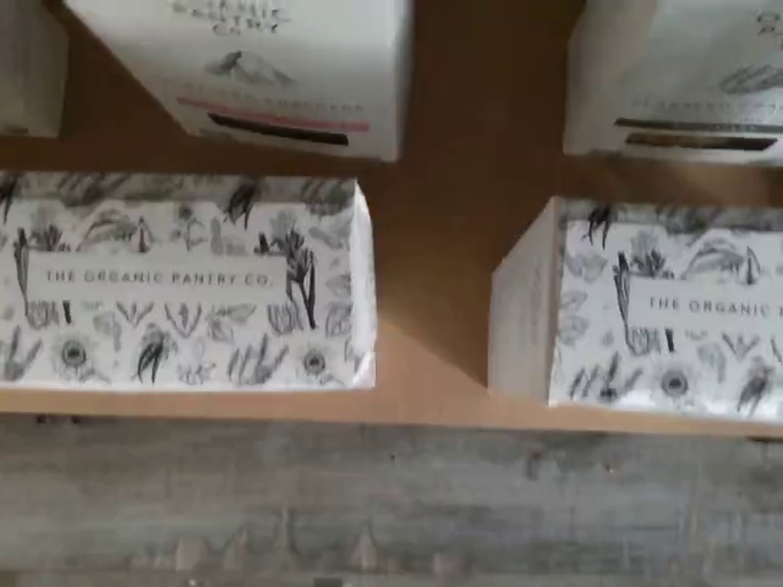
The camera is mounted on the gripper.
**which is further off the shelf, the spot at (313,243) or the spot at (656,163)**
the spot at (313,243)

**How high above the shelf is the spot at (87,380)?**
0.183 m

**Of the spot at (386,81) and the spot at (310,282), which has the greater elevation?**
the spot at (310,282)

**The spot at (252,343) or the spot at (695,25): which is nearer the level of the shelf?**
the spot at (695,25)

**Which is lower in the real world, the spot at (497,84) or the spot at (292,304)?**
the spot at (497,84)

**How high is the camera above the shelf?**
0.403 m

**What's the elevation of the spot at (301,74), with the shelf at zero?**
0.115 m

